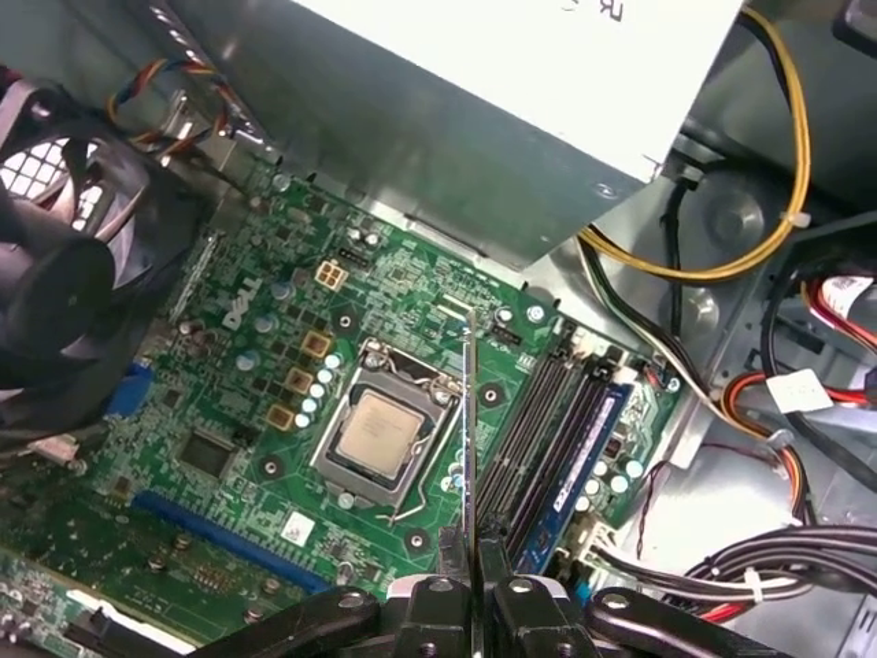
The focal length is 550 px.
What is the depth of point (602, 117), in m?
0.11
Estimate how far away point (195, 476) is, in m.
0.25
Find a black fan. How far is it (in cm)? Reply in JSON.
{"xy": [87, 284], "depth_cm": 15.4}
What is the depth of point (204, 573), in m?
0.21
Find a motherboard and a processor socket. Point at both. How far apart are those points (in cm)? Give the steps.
Motherboard: at (284, 466), depth ≈ 25.0 cm
Processor socket: at (391, 417), depth ≈ 24.5 cm
Difference in the image plane ≈ 5.5 cm
Depth difference = 25.0 - 24.5 = 0.5 cm
Straight-line distance = √(difference in the image plane² + depth difference²) = √(5.5² + 0.5²) = 5.5 cm
